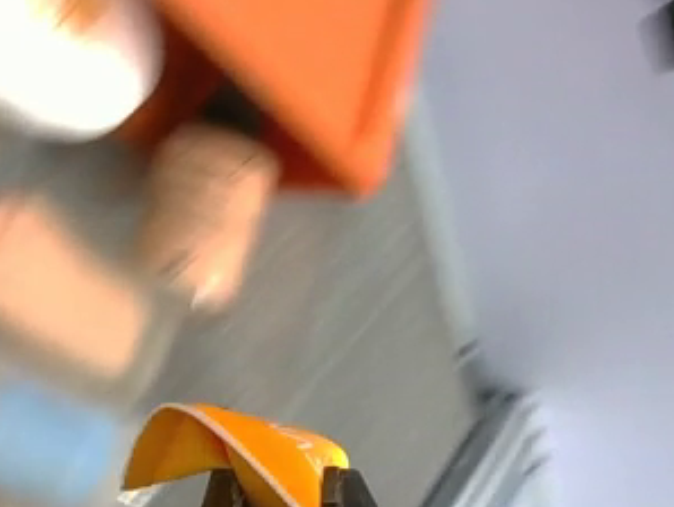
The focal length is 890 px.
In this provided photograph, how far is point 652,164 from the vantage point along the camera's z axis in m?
0.606

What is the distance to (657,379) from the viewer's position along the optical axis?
0.688m

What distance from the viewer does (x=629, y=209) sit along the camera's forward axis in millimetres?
631

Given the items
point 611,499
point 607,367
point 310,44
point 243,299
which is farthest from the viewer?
point 611,499

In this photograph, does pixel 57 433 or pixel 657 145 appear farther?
pixel 657 145

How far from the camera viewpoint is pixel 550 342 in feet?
2.370

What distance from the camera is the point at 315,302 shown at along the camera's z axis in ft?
1.670

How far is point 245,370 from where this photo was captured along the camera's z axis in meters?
0.457

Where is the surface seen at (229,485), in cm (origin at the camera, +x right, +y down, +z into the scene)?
(-1.5, 3.3, 12.5)

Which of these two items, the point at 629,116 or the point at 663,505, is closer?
the point at 629,116

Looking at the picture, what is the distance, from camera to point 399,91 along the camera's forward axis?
29.4cm

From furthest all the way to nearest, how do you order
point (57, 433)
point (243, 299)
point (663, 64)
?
point (663, 64)
point (243, 299)
point (57, 433)

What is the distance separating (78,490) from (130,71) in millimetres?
116

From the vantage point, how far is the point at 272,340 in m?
0.477

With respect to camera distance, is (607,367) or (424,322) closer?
(424,322)

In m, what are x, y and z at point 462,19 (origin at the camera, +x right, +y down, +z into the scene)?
(0.083, -0.154, 0.617)

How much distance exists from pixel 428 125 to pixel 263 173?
38.9 centimetres

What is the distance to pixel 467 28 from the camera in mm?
620

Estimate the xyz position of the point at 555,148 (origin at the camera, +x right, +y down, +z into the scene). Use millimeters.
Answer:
(152, -71, 636)

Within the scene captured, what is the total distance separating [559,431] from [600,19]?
35.5 centimetres

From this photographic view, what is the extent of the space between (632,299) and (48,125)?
51.8 cm

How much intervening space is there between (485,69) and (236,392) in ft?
1.001
